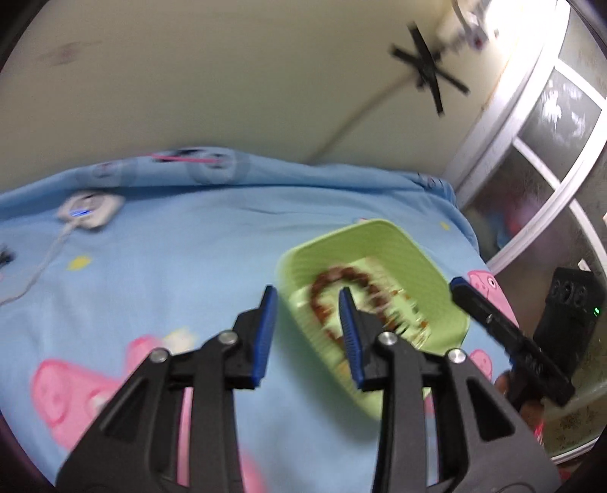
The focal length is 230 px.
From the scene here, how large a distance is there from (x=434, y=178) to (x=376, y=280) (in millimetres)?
335

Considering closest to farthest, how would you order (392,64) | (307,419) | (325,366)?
(307,419), (325,366), (392,64)

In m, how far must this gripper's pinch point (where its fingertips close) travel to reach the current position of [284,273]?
0.057

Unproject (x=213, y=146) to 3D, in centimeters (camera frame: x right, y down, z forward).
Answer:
(-12.4, -12.4, 27.5)

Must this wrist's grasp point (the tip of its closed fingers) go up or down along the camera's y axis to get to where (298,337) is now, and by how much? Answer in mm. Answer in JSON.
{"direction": "down", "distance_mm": 56}

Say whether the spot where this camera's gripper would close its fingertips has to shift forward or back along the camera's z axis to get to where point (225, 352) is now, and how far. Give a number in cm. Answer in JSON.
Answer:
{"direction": "back", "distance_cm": 6.3}

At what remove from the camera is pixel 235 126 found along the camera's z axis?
26.8 cm

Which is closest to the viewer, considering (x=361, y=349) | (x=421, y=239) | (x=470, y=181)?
(x=361, y=349)

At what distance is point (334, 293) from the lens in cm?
24.1

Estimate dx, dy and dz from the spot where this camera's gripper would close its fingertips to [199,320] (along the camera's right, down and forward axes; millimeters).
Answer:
(-95, 37, 55)

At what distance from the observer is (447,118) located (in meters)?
0.373

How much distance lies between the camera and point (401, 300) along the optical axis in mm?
261

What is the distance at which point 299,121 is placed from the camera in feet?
0.973

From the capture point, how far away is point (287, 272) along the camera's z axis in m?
0.189

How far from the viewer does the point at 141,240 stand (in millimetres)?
211

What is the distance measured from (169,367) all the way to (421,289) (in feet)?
0.893

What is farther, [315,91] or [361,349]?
[315,91]

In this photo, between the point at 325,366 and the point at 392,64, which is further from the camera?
the point at 392,64

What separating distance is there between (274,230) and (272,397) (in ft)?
0.606

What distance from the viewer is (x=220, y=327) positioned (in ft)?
0.617

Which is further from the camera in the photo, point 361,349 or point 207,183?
point 207,183

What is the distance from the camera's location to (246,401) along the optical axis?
15.3cm

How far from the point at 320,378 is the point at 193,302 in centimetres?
13.5

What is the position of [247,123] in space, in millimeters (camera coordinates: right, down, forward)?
(-76, -152, 271)

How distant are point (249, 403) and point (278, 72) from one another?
1.128 ft

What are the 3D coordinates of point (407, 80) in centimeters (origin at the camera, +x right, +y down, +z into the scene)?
(16.0, -25.3, 28.3)

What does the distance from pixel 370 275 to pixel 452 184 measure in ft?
1.408
